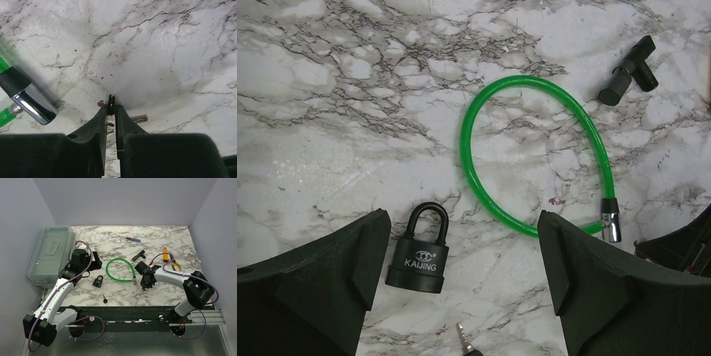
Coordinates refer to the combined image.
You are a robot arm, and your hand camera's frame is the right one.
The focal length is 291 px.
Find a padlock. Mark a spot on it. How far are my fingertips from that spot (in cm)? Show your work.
Where the fingertips would meet: at (463, 219), depth ≈ 14.9 cm
Padlock: at (418, 252), depth ≈ 28.6 cm
Ahead = object depth − fingertip depth = 28.6 − 14.9 = 13.7 cm
Right of the fingertips ≈ -5.1 cm
Down from the fingertips ≈ 5.2 cm
Distance = √(ahead² + right² + down²) = √(13.7² + (-5.1)² + 5.2²) = 15.5 cm
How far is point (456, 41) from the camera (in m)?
0.333
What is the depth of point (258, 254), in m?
0.264
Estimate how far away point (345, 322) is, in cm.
9.9
